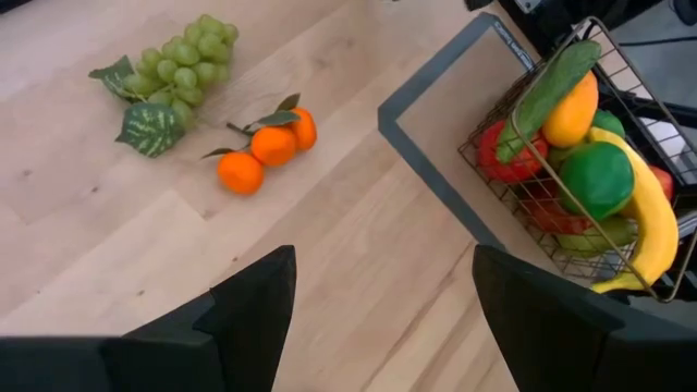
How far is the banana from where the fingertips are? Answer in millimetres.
Roughly 411 millimetres.
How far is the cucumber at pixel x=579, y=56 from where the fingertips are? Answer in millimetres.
Roughly 391 millimetres.
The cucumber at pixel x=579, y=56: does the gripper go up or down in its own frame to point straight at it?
Up.
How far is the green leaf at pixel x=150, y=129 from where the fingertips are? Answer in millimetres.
Roughly 278 millimetres.
